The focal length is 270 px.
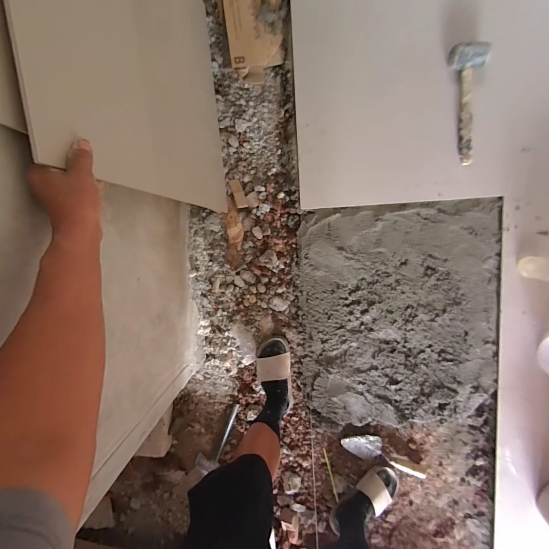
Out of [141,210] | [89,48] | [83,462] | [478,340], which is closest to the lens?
[83,462]

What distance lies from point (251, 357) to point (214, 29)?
1.01 m

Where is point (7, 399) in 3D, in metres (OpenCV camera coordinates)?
(-0.200, 0.094, 0.205)

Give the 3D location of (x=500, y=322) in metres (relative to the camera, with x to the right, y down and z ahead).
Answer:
(0.720, 0.154, 0.874)

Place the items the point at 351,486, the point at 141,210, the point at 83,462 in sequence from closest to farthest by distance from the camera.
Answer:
the point at 83,462, the point at 141,210, the point at 351,486

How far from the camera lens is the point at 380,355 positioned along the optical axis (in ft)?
2.88

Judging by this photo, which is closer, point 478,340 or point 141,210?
point 141,210

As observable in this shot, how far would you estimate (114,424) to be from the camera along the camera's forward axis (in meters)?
0.44

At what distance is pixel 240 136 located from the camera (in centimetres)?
86.4

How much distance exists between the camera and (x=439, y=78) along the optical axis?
762 mm

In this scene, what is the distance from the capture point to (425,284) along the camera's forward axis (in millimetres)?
856

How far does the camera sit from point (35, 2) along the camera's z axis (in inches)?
26.22

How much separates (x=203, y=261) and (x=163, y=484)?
2.784ft

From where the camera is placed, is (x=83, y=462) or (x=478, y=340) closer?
(x=83, y=462)

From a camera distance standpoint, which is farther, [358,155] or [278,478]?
[278,478]

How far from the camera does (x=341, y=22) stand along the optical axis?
78.4 cm

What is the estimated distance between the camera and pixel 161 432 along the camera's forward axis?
3.008 feet

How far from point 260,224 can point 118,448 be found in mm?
651

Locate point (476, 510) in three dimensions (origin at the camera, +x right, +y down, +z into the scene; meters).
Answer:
(0.683, 0.797, 0.927)

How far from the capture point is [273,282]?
35.11 inches

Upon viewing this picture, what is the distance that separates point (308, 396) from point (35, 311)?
0.83 m

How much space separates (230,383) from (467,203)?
3.112 ft

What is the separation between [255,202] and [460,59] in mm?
668
